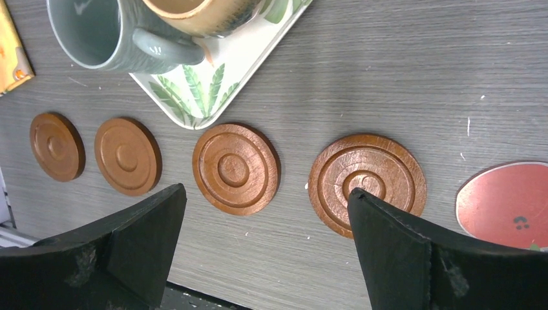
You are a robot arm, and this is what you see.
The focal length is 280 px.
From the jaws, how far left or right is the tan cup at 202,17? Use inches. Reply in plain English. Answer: Measured left/right from the fingertips, the tan cup at 202,17 sits 1.8 inches to the left.
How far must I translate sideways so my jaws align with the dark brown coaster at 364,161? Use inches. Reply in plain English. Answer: The side offset from the fingertips to the dark brown coaster at 364,161 works out to 3.6 inches to the right.
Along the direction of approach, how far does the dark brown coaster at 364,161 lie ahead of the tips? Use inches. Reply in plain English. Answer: The approach-axis offset between the TCP and the dark brown coaster at 364,161 is 3.4 inches.
